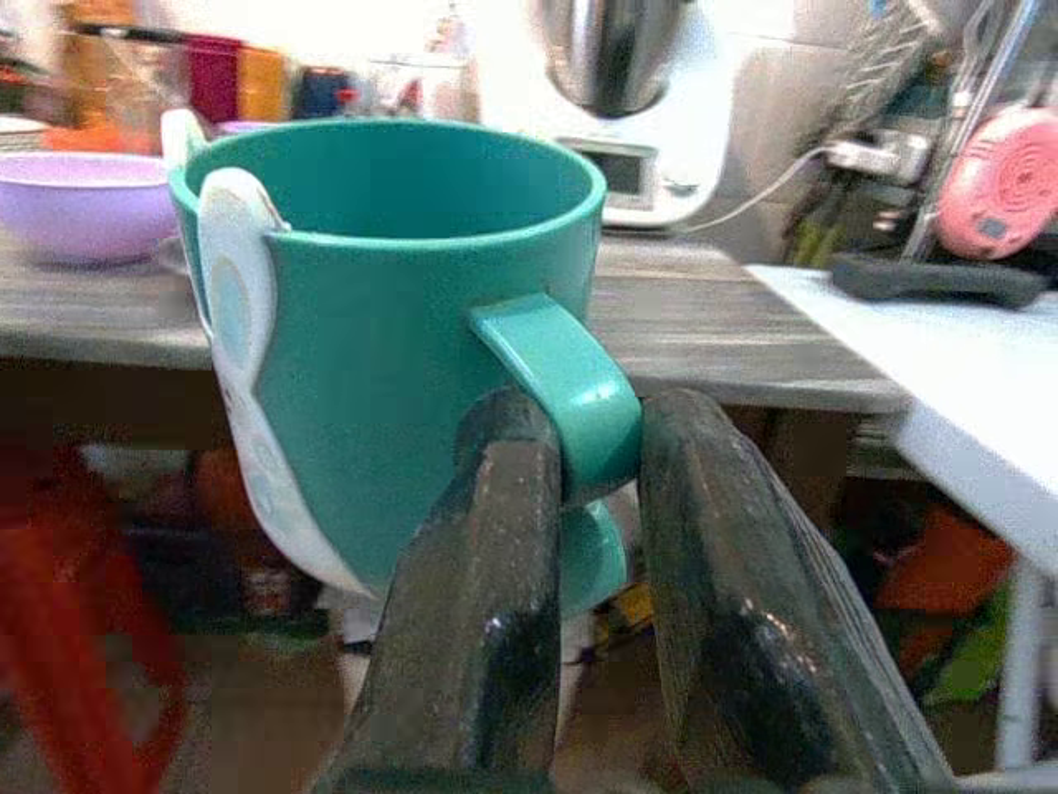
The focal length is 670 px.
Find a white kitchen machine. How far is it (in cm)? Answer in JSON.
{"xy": [622, 81], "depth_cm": 80.4}
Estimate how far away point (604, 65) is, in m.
0.78
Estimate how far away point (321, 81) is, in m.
0.94
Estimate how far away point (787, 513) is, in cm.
6.8
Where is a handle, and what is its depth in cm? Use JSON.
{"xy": [541, 343], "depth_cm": 9.7}
